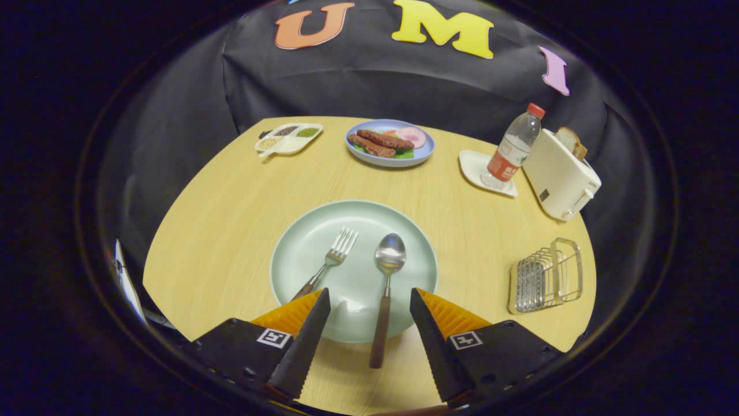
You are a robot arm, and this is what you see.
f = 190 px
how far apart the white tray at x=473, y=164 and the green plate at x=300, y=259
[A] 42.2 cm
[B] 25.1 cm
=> A
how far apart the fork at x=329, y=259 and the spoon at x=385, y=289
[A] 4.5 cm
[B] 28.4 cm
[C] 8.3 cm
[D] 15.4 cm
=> C
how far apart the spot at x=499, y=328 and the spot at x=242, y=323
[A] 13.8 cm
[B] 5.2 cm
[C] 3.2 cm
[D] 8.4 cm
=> A
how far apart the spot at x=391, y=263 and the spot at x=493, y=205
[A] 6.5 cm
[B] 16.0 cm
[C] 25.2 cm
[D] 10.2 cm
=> C
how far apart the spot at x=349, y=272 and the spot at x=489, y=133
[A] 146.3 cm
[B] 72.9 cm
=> B
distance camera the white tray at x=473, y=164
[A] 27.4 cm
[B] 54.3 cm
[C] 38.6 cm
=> C
